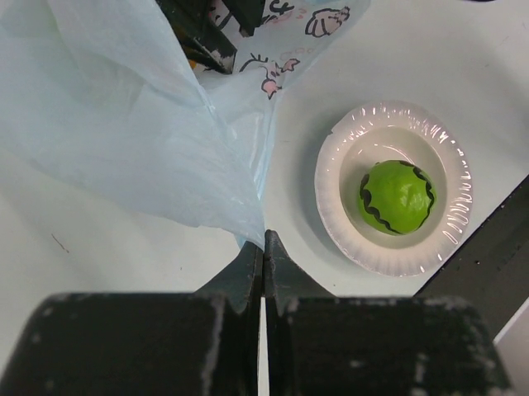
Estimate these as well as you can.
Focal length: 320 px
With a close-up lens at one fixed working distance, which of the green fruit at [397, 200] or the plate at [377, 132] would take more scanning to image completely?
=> the plate
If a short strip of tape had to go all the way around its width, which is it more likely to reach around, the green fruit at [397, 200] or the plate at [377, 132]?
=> the green fruit
